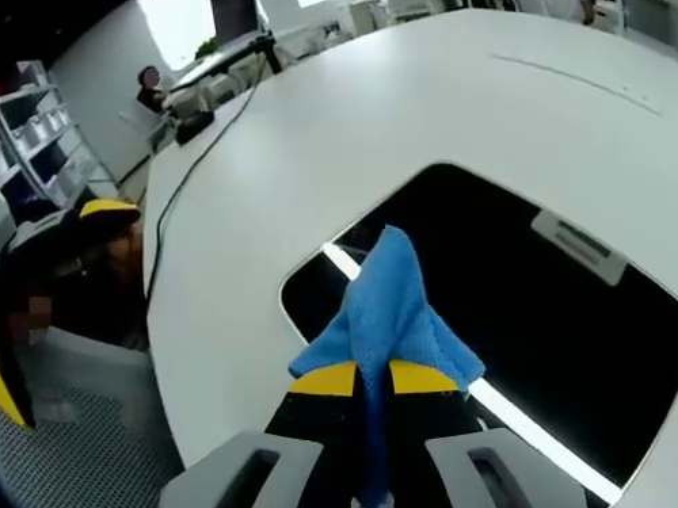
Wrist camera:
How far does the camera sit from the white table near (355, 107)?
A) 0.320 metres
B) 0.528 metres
A) 0.320 metres
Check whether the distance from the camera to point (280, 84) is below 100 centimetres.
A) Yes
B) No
A) Yes
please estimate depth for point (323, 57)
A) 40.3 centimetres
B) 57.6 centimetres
B) 57.6 centimetres
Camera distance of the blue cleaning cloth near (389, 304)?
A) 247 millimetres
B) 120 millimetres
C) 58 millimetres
B) 120 millimetres
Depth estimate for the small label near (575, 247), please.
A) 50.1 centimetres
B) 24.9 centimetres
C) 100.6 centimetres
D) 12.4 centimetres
D) 12.4 centimetres
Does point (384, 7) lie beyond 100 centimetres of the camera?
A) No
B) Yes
B) Yes
